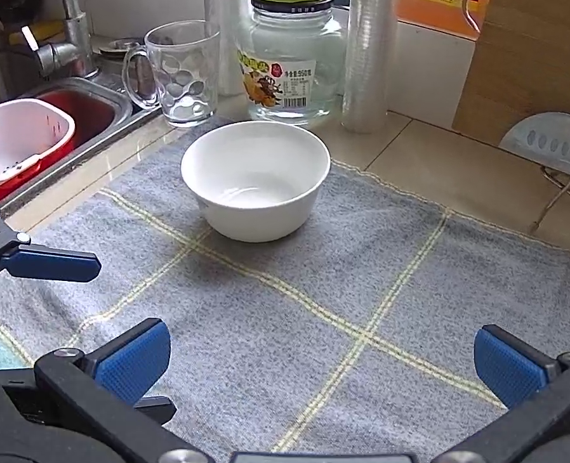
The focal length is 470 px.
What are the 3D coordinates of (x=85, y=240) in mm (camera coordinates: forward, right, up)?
(346, -156, -8)

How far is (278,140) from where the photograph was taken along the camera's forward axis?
375 millimetres

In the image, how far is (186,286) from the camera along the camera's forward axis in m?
0.32

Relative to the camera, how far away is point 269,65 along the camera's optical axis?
16.52 inches

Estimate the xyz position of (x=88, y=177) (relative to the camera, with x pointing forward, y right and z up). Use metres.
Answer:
(0.414, -0.184, 0.049)

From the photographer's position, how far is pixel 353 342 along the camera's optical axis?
284 millimetres

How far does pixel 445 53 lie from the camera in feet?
1.40

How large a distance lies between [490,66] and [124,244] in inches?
12.62

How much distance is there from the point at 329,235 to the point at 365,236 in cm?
2.6

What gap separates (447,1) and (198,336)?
0.37 m

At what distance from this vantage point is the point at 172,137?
460 mm

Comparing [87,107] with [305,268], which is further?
[87,107]

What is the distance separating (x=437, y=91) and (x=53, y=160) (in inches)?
15.84

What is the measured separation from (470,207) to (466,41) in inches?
6.58

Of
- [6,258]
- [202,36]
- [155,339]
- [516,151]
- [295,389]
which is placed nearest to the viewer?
[155,339]

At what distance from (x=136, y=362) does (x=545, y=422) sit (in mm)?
90

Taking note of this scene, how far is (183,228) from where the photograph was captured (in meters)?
0.36

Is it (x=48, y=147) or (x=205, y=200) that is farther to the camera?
(x=48, y=147)

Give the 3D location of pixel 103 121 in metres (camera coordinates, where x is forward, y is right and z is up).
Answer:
(0.511, -0.212, 0.125)

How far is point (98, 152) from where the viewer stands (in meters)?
0.44

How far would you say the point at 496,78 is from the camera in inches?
13.30

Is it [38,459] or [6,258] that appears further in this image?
[6,258]

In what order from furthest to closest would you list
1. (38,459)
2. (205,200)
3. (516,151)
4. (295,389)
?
(516,151) → (205,200) → (295,389) → (38,459)
